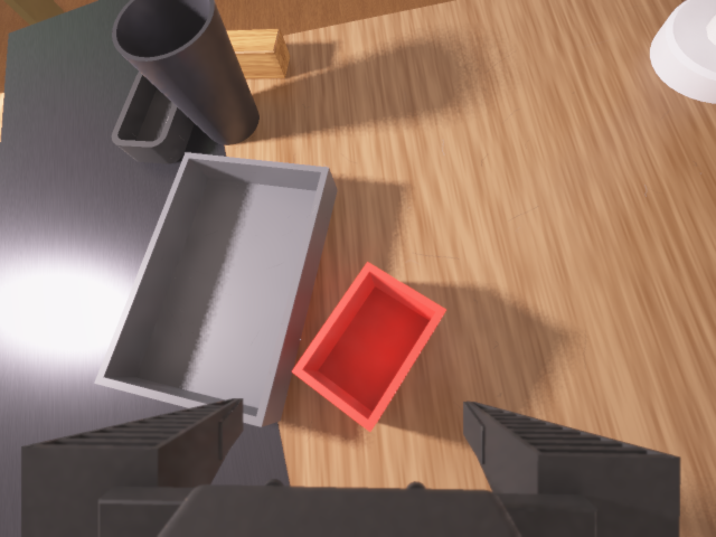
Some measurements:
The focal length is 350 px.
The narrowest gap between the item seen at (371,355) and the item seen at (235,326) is 13 mm.
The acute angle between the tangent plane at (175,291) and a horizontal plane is 1 degree.
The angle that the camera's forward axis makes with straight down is 19 degrees.
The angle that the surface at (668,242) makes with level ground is 0 degrees.
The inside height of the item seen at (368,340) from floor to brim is 36 mm.
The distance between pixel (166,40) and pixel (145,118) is 88 mm.
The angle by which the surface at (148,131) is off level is 0 degrees.
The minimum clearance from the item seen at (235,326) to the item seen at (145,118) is 35 mm.
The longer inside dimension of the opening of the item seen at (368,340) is 69 mm.
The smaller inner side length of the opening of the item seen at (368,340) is 45 mm.
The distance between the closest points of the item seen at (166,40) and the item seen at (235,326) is 27 mm.
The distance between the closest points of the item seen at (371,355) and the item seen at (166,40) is 166 mm.
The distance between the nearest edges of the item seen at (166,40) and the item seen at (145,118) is 11 mm.
